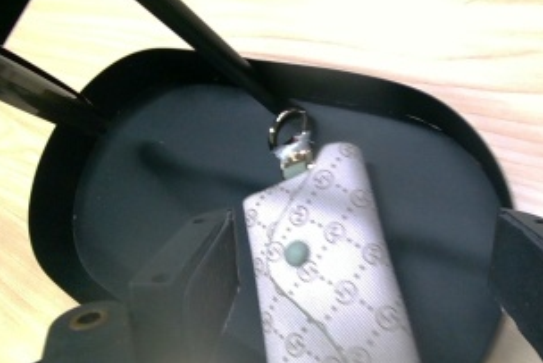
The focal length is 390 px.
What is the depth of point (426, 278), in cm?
16.1
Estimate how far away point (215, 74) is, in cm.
24.7
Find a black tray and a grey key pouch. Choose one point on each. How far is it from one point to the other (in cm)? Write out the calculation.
Black tray: at (59, 227), depth ≈ 25.9 cm
Grey key pouch: at (333, 281), depth ≈ 15.4 cm
Difference in the image plane ≈ 18.4 cm
Depth difference = 25.9 - 15.4 = 10.5 cm
Total distance = √(difference in the image plane² + depth difference²) = √(18.4² + 10.5²) = 21.2 cm
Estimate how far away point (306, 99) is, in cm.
21.4
